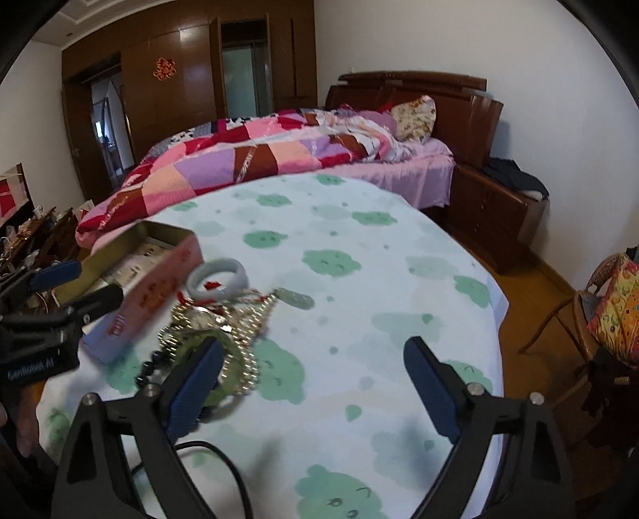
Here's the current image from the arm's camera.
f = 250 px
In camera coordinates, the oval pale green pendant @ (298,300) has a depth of 255 millimeters.
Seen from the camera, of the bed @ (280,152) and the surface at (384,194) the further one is the bed @ (280,152).
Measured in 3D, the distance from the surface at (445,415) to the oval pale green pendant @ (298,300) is 201 millimeters.
